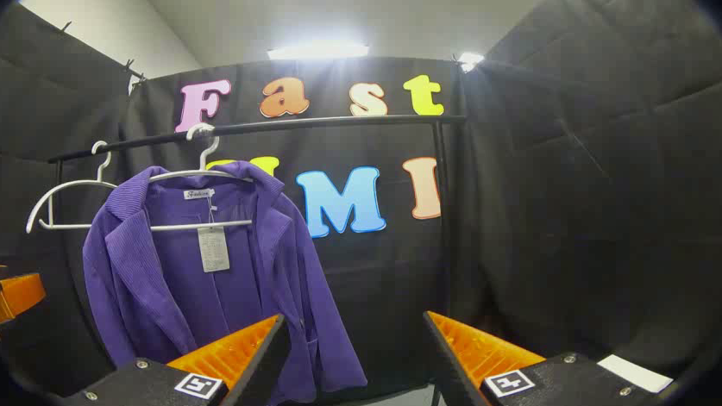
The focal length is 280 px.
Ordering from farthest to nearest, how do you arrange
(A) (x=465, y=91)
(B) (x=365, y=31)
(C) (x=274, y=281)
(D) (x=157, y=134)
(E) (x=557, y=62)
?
(B) (x=365, y=31) > (A) (x=465, y=91) > (D) (x=157, y=134) > (E) (x=557, y=62) > (C) (x=274, y=281)

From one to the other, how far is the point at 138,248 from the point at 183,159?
3.295 ft

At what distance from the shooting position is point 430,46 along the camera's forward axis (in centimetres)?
276.8

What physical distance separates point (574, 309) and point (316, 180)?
1.145 meters

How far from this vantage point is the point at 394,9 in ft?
6.659

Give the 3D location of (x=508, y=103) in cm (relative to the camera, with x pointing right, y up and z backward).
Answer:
(59.5, 44.6, -92.6)

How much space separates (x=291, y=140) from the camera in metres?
1.174

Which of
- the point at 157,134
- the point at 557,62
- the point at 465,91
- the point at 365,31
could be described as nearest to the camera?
the point at 557,62

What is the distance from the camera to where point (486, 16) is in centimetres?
204.4

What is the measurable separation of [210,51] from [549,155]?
3.370 m

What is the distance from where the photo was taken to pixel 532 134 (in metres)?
0.822

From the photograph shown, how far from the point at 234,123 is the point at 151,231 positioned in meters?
0.967

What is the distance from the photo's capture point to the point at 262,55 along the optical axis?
2.741 metres

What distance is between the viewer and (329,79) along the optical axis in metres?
1.235

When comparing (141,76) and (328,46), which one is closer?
(141,76)

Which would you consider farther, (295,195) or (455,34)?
(455,34)

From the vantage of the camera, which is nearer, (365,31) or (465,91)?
(465,91)

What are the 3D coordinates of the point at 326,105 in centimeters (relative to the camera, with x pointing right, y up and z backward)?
(-16.1, 51.8, -121.3)

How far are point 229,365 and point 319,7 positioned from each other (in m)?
2.852

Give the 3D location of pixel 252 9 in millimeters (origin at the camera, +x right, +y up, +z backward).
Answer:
(-995, 2015, -1793)

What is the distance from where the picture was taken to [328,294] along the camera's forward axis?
0.535 m

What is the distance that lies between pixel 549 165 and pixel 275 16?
2.699 meters

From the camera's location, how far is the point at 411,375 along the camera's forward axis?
1.127m
